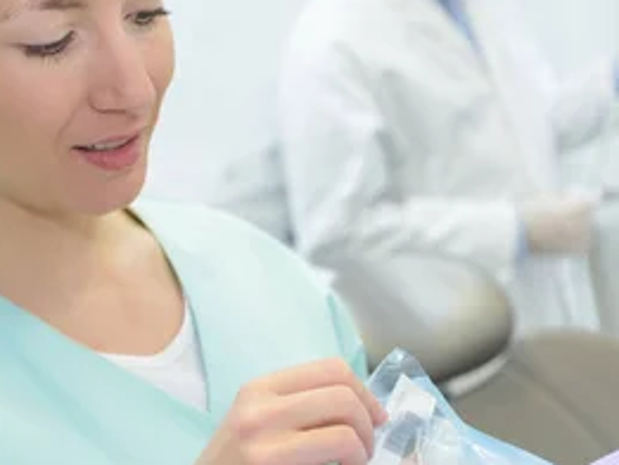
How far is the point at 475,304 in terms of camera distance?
1542 millimetres

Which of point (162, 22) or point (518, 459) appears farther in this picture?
point (162, 22)

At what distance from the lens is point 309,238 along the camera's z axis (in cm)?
225

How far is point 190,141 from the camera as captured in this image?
8.92 feet

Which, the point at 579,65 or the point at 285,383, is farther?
the point at 579,65

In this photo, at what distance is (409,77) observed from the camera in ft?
7.47

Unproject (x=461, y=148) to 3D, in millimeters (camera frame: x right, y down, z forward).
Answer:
(253, -140, 2342)

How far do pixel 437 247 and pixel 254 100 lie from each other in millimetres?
769

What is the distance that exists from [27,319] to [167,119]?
1786 mm

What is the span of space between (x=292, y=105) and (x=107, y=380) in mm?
1378

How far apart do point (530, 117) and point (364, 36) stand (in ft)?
1.18

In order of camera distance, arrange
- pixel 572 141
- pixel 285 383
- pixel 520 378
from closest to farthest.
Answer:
1. pixel 285 383
2. pixel 520 378
3. pixel 572 141

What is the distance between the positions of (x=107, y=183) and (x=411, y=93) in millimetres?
1426

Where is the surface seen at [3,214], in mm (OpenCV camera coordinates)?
(-205, -12, 953)

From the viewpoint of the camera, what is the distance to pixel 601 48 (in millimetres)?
2970

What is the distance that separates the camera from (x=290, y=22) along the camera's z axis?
113 inches

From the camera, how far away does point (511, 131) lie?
2.39 m

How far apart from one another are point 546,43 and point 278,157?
2.54ft

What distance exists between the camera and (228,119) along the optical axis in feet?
9.10

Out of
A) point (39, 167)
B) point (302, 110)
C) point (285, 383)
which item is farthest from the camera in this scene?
point (302, 110)

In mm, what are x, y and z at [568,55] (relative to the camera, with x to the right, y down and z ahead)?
(556, -380, 3006)

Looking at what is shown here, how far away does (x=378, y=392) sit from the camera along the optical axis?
0.83 meters

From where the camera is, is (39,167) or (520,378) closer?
(39,167)
